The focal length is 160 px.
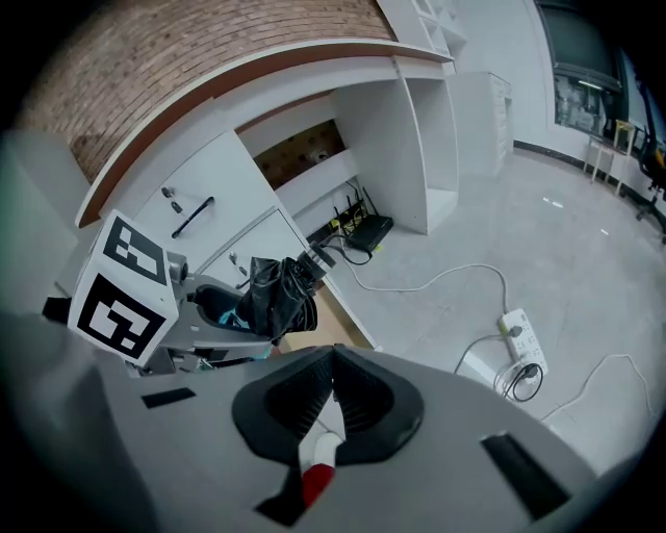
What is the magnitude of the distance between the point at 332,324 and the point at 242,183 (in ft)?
1.494

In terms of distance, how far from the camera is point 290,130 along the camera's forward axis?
1.760 feet

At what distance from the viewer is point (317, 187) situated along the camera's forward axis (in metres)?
0.722

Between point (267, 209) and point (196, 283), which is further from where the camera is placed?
point (267, 209)

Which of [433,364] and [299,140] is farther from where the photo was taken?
[299,140]

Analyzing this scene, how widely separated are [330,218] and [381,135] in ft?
1.755

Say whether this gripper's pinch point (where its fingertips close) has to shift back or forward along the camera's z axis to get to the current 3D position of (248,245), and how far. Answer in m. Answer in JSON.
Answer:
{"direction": "forward", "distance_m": 0.216}

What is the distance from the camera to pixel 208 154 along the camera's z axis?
0.197 metres

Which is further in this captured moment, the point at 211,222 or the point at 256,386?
the point at 211,222

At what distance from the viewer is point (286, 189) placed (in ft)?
2.153

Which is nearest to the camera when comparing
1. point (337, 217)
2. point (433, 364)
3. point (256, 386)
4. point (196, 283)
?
point (256, 386)

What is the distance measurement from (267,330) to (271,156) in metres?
0.838

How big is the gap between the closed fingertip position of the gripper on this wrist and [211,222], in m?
0.308

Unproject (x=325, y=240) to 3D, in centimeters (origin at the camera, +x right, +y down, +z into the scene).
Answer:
(-5.9, -16.8, 98.7)

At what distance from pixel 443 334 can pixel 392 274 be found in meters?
0.300

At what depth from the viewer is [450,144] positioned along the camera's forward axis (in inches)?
20.63

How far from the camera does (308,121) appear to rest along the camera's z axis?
54.4 cm

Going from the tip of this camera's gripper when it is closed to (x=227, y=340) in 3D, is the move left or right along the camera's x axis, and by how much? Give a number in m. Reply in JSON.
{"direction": "left", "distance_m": 0.093}

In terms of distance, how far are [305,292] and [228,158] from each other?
0.922 feet

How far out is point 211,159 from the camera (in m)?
0.204

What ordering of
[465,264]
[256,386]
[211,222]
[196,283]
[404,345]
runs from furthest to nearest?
[465,264]
[404,345]
[211,222]
[196,283]
[256,386]

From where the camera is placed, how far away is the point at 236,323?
0.164 meters

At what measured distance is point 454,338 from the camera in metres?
0.383

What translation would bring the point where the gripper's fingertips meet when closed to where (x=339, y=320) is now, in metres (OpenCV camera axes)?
(0.024, 0.119, 0.393)

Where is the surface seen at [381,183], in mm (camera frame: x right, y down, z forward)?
(229, -410, 700)

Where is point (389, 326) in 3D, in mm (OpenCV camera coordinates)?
(187, 200, 499)

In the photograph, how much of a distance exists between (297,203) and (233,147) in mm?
505
